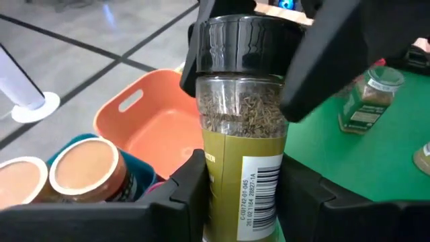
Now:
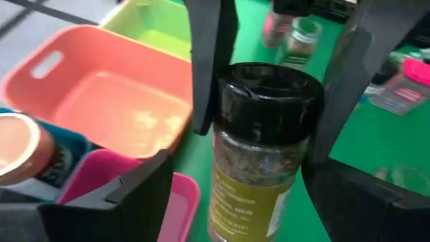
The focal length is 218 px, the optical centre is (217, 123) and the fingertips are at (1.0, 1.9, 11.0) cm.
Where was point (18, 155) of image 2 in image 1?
[100, 176]
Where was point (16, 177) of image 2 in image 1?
[91, 198]
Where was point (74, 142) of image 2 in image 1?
[141, 172]
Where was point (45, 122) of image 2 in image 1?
[121, 150]
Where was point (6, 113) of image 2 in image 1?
[96, 138]
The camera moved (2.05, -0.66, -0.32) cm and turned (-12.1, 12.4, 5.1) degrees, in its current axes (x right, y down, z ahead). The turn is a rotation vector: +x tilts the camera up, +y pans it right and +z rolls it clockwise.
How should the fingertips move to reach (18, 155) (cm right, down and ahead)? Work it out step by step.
In image 1: (100, 176)
Lens distortion: small
Without the rotation = (100, 176) rotated by (12.1, -12.4, -5.1) degrees = (40, 147)
Disparity in x = 40 - 18 = 22 px
Pixels from centre = 40 - 217 = -177 px
Depth = (focal length * move right - pixels from centre * move ahead) / disparity = (218 * 2.05 - (-177) * (-0.32)) / 22 = (446.9 - 56.64) / 22 = 390.26 / 22 = 17.7 cm
Right of the camera ~ -16.3 cm
Down from the camera ~ 2.7 cm
From the fingertips = (right, down, depth) - fingertips = (-16.3, 2.7, 17.7) - (1.0, 1.9, 11.0) = (-17.3, 0.8, 6.7) cm
If I closed now, would that point be between the fingertips? no
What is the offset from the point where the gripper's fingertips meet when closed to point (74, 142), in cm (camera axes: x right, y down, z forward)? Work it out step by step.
In image 1: (141, 172)
Lens distortion: small, but there's too little parallax to triangulate reliably
Depth ~ 24.2 cm
Right of the camera = (x - centre x) * depth / focal length = (74 - 217) * 24.2 / 218 = -15.9 cm
Down from the camera = (y - centre y) * depth / focal length = (142 - 123) * 24.2 / 218 = 2.1 cm
From the fingertips = (right, down, depth) - fingertips = (-15.9, 2.1, 24.2) - (1.0, 1.9, 11.0) = (-16.9, 0.2, 13.2) cm
If I closed now, would that point be between the fingertips? no
